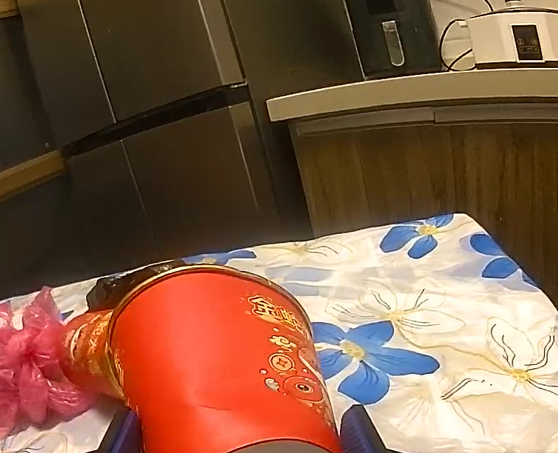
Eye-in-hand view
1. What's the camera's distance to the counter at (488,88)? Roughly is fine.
66 centimeters
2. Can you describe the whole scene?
A large red container with gold decoration is in front of the gripper, over a table covered with a white cloth printed with blue flowers. A crumpled pink plastic bag is on the left, with something black and crumpled behind the container. In the background are a dark fridge and a wooden-fronted counter with appliances on its pale top.
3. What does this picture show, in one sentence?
A gripper is at a red and gold container on a flower-patterned tablecloth in a kitchen.
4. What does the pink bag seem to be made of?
Thin plastic
